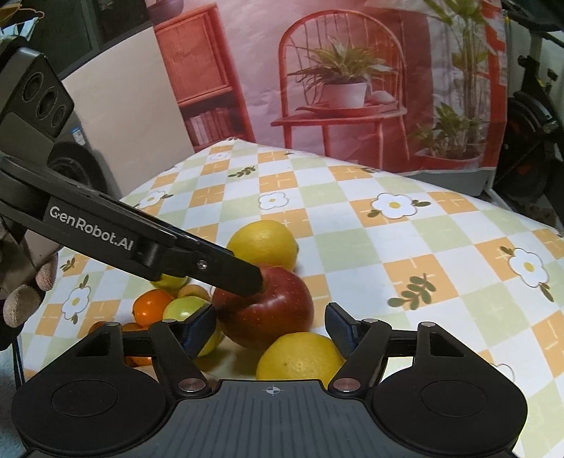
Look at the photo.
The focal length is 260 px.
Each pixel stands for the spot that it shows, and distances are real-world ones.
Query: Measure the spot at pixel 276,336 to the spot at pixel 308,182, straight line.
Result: 27.0 centimeters
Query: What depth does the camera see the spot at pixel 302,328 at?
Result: 14.2 centimeters
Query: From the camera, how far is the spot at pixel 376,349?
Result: 7.4 centimeters
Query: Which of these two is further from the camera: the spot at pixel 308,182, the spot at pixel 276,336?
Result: The spot at pixel 308,182
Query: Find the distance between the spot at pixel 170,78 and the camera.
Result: 64.5 centimeters
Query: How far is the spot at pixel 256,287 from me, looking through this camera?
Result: 13.4 centimeters
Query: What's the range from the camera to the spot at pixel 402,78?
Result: 63.6 centimeters
